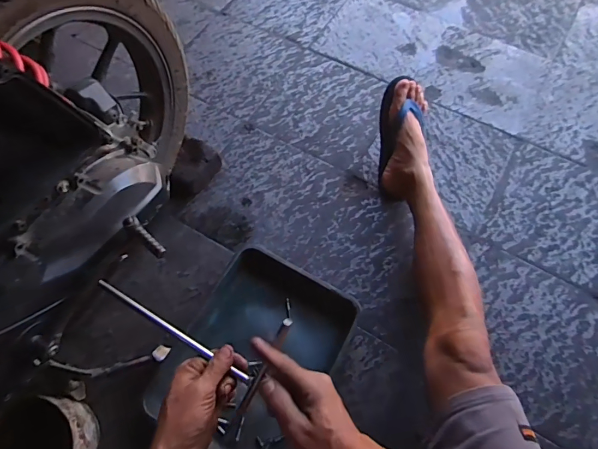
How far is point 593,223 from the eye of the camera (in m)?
0.828

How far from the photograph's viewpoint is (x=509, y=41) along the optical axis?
1.052m

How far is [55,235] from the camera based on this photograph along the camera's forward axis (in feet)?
1.527

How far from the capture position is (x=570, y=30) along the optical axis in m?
1.056

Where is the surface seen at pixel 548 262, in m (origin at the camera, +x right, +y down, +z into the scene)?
(0.509, 0.077, 0.798)

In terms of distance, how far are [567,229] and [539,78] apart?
0.420 meters

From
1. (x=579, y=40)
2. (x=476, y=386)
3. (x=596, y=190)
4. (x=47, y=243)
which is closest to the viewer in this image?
(x=47, y=243)

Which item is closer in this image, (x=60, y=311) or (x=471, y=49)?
(x=60, y=311)

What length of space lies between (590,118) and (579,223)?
0.295 m

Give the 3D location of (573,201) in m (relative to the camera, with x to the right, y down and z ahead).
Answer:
(0.598, -0.051, 0.853)

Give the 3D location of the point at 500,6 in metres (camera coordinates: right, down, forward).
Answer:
(0.569, -0.615, 1.106)

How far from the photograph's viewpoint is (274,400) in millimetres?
406

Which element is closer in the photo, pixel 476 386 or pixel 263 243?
pixel 476 386

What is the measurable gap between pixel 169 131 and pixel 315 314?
0.467 m

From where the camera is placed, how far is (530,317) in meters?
0.754

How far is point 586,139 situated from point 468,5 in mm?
501

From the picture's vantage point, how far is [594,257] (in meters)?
0.798

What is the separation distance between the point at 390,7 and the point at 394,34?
10.9 cm

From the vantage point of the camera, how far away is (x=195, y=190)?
0.839m

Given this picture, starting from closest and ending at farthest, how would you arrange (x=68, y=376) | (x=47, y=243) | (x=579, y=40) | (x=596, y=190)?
(x=47, y=243)
(x=68, y=376)
(x=596, y=190)
(x=579, y=40)

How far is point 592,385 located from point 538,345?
0.106 meters

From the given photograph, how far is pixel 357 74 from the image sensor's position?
1.020 meters

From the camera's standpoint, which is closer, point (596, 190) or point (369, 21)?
point (596, 190)
